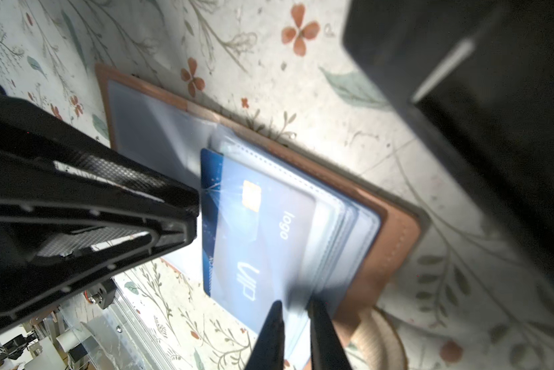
Operator: Seen from the wrist camera, is moving the thin blue plastic VIP card at pixel <239, 233> toward the flat tan card holder at pixel <395, 241> a move to the right or to the left?
Robot: Right
Operator: Does the gripper overshoot the thin blue plastic VIP card at pixel <239, 233> with its fingertips when it advances 0.35 inches in its pointing direction? Yes or no?
Robot: No
